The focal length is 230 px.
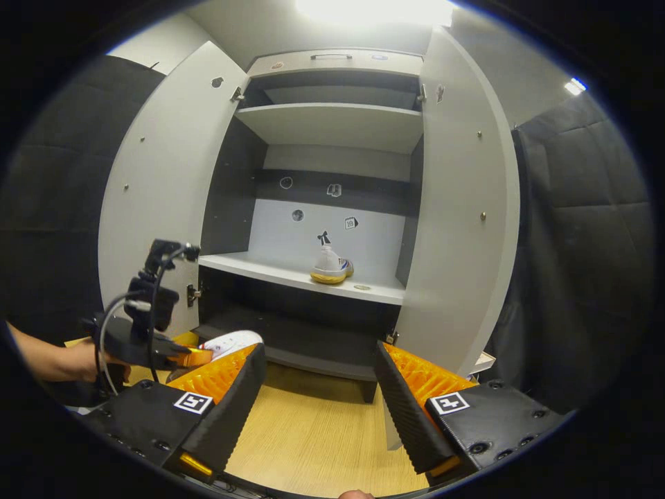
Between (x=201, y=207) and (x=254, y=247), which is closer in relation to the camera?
(x=201, y=207)

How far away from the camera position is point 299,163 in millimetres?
667

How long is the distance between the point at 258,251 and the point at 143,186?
47.1 centimetres

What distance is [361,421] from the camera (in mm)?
331

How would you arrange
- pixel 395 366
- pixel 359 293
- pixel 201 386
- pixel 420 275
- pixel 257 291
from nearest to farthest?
pixel 201 386 → pixel 395 366 → pixel 420 275 → pixel 359 293 → pixel 257 291

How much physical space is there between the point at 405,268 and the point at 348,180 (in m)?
0.35

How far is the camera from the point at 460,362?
0.14 meters

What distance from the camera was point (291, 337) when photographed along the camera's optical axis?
490 millimetres

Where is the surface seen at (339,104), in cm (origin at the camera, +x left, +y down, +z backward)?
(-2.0, -38.6, -41.4)

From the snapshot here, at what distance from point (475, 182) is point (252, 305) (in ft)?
2.19

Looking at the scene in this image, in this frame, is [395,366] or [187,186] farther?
[187,186]

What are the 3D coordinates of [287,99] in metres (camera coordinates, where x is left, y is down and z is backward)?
(0.137, -0.556, -0.555)

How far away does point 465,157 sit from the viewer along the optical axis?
19.6 centimetres

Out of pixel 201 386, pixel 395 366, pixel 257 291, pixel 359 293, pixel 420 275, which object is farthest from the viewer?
pixel 257 291

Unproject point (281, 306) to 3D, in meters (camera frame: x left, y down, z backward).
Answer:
(0.158, 0.203, -0.657)

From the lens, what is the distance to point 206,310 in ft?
1.52

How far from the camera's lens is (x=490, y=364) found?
47.7 cm

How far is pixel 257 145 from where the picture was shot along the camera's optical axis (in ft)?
1.96

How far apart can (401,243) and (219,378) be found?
641mm

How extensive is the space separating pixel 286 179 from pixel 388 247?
1.332 ft

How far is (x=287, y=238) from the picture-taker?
691 millimetres

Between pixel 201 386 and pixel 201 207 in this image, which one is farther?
pixel 201 207

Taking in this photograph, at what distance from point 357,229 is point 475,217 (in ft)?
1.63
